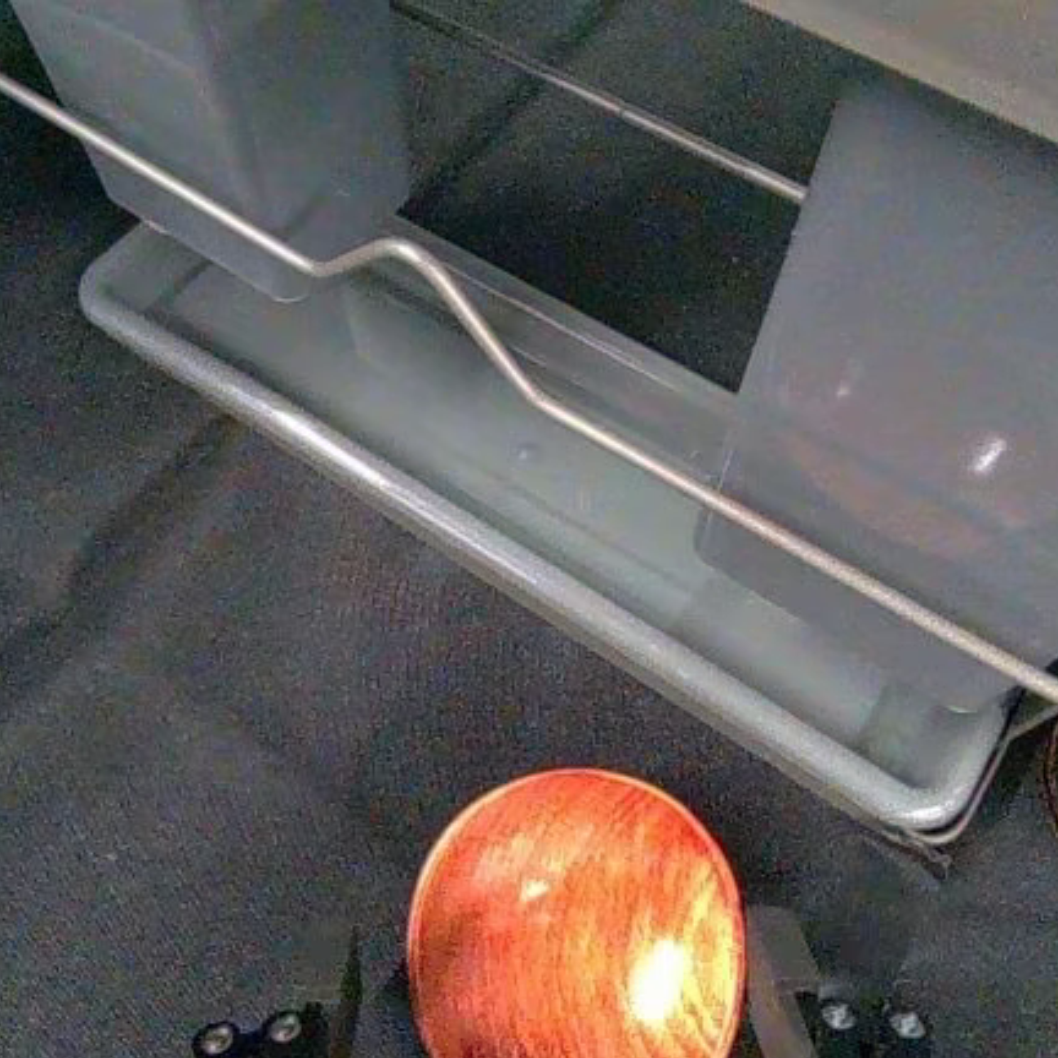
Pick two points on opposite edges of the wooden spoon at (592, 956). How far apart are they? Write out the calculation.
True span: about 6.1 cm
Edge pixels: (407, 954), (745, 959)
Span in pixels = sqrt((745 - 407)^2 + (959 - 954)^2) = 338 px
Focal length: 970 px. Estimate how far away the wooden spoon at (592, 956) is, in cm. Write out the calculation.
Distance from the camera = focal length * true span / span in pixels = 970 * 6.1 / 338 = 17.5 cm
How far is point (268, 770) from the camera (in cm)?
20.8
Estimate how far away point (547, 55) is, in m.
0.294
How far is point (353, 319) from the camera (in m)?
0.242
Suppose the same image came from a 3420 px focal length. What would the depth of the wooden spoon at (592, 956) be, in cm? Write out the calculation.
Distance from the camera = focal length * true span / span in pixels = 3420 * 6.1 / 338 = 61.7 cm
